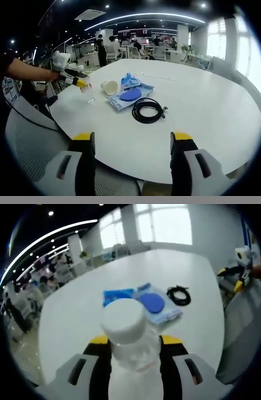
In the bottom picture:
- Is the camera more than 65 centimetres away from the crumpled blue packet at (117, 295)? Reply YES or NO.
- NO
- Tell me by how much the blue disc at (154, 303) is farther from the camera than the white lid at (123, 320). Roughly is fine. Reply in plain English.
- 23 centimetres behind.
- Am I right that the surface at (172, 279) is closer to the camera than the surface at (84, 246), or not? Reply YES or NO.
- YES
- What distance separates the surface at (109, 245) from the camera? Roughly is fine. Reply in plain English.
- It's about 341 centimetres away.
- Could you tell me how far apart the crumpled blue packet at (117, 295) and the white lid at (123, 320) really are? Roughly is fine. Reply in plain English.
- Approximately 27 centimetres.
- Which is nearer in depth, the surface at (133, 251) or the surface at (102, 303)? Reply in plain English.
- The nearer one is the surface at (102, 303).
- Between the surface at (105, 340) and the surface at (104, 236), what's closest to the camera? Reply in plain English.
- The surface at (105, 340) sits closer.
